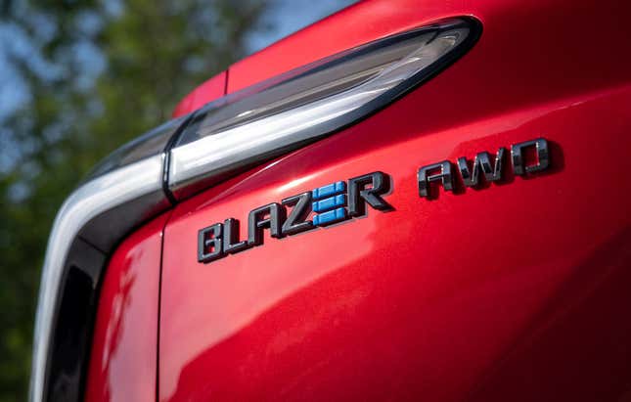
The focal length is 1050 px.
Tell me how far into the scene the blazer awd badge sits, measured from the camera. Approx. 32.6 in
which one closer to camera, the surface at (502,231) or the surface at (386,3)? The surface at (502,231)
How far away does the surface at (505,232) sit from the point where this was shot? Approx. 30.1 in
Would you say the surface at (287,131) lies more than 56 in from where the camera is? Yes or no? No
